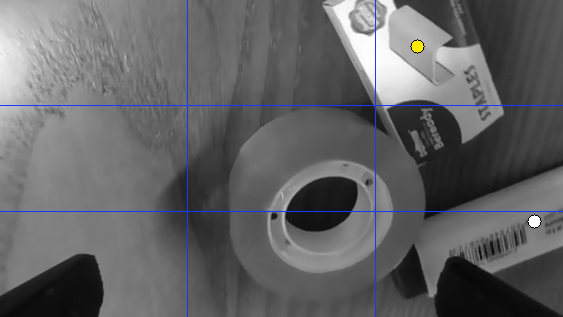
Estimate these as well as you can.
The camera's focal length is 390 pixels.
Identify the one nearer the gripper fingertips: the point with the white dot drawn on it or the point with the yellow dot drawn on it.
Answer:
The point with the yellow dot drawn on it
